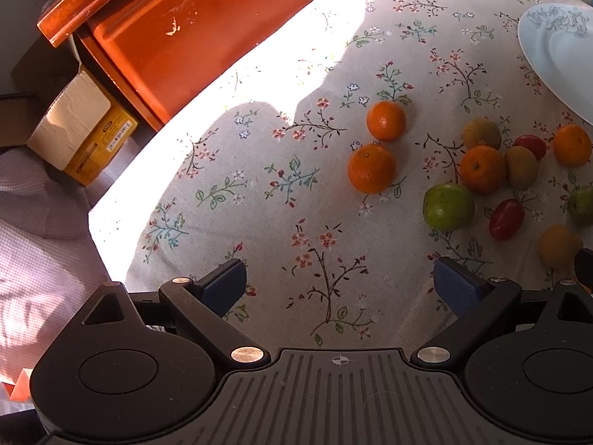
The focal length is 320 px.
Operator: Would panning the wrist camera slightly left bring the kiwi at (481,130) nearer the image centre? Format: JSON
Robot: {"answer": "no"}
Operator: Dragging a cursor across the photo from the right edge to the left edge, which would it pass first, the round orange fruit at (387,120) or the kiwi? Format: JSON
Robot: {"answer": "the kiwi"}
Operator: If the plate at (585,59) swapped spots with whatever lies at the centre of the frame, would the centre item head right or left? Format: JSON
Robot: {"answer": "right"}
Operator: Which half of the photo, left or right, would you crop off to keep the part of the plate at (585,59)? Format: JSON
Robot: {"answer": "left"}
